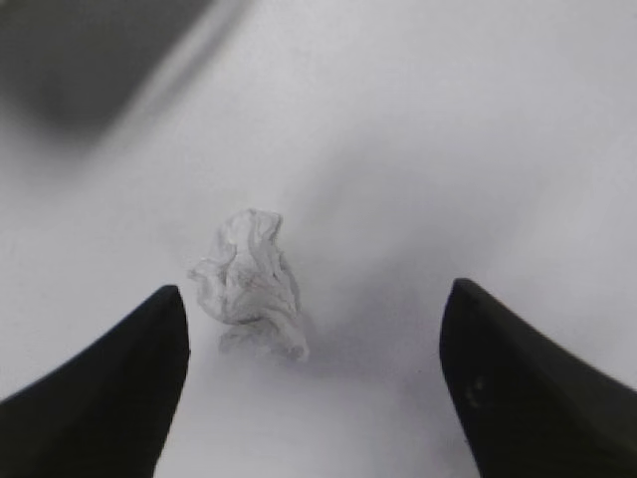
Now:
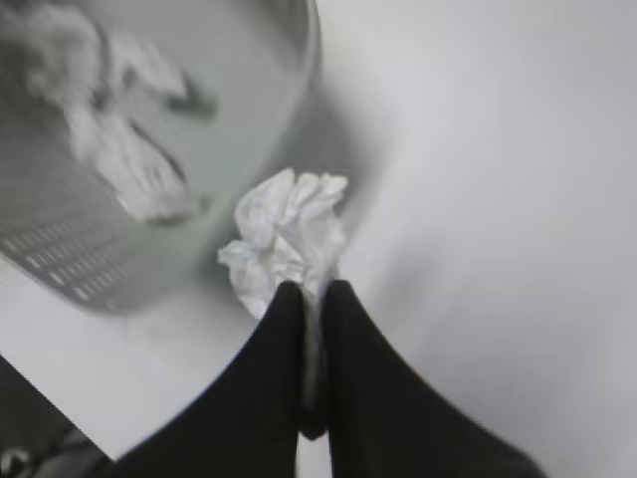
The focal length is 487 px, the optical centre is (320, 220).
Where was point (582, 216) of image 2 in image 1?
out of view
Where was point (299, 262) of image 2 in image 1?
moved
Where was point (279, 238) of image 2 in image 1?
moved
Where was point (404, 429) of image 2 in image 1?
on the gripper
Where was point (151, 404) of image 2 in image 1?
out of view
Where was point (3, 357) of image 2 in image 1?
out of view
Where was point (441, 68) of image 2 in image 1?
out of view
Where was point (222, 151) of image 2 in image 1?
out of view
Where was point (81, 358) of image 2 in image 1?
out of view
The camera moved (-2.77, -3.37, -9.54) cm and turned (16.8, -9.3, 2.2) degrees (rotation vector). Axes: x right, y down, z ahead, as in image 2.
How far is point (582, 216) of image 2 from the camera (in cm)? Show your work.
In image 1: out of view, so can't triangulate
Estimated depth ≈ 25.3 cm
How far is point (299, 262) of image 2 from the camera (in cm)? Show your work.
In image 1: it moved, so can't triangulate
Estimated depth ≈ 13.8 cm
